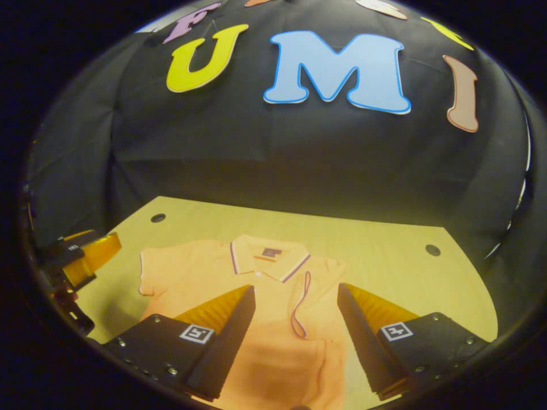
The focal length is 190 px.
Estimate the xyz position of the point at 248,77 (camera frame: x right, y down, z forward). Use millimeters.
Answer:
(-79, -371, 356)

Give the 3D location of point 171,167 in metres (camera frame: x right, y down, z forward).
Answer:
(-0.367, -0.150, 0.563)

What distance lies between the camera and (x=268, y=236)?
0.458m

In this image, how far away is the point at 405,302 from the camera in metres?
0.234

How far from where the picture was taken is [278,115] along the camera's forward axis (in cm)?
39.5

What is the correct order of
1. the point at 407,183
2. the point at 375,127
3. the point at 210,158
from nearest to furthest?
the point at 375,127
the point at 407,183
the point at 210,158

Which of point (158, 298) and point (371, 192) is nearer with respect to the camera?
point (158, 298)

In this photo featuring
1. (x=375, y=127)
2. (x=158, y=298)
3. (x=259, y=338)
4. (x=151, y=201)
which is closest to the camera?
(x=259, y=338)

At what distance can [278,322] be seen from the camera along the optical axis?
9.35 inches

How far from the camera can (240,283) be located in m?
0.315

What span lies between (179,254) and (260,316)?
0.253 m

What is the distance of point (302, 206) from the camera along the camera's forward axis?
533mm

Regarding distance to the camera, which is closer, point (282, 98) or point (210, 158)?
point (282, 98)

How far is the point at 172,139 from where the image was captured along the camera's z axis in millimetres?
505

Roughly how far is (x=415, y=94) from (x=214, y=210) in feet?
2.267

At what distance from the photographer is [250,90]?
1.232ft

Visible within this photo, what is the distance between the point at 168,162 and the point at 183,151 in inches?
3.49

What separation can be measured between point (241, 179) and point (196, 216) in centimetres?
19.5

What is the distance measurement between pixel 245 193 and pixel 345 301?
1.568 ft

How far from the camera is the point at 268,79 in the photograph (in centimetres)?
34.8

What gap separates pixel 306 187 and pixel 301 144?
13.7cm

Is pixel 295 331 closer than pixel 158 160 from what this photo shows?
Yes

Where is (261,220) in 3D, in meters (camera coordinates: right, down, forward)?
(-0.034, 0.051, 0.523)
